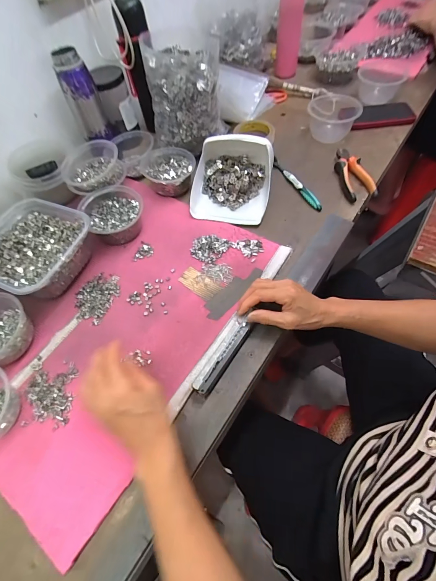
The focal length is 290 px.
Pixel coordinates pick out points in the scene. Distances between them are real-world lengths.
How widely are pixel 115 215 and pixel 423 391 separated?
2.134 ft

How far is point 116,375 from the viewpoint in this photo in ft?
1.112

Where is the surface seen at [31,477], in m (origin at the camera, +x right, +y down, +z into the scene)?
(-0.236, 0.237, 0.368)

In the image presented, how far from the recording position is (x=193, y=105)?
0.564 metres

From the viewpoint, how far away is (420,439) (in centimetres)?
29.1

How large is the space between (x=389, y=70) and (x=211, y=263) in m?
0.811

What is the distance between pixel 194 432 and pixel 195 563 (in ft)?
0.442

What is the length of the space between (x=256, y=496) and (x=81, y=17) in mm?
974

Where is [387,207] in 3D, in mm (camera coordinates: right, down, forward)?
(748, -366, 1284)

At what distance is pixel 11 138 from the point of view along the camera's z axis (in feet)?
1.903

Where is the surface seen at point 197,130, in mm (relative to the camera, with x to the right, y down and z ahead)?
(-44, -336, 609)

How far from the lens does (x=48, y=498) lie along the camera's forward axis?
35.5 centimetres

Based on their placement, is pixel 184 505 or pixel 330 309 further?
pixel 330 309

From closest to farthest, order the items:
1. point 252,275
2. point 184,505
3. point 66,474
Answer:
point 184,505, point 66,474, point 252,275

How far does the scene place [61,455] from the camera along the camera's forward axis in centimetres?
37.9

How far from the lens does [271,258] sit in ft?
1.678

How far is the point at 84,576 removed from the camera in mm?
323

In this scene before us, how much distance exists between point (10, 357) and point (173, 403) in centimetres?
25.7

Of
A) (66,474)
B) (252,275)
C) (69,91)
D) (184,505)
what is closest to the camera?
(184,505)

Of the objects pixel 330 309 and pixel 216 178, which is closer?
pixel 330 309

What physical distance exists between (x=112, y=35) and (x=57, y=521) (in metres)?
0.849

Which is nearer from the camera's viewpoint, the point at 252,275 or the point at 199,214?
the point at 252,275

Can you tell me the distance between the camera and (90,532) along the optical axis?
33.5cm
